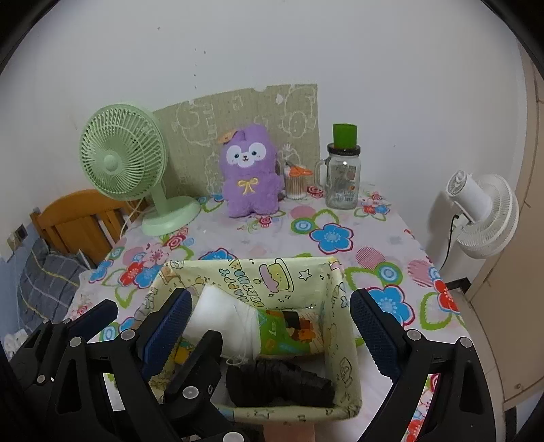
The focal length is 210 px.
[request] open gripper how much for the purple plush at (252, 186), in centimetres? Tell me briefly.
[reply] The purple plush at (252, 186) measures 11.9 centimetres across.
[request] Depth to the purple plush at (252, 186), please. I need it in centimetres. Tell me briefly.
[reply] In this image, the depth of the purple plush at (252, 186) is roughly 43.7 centimetres.
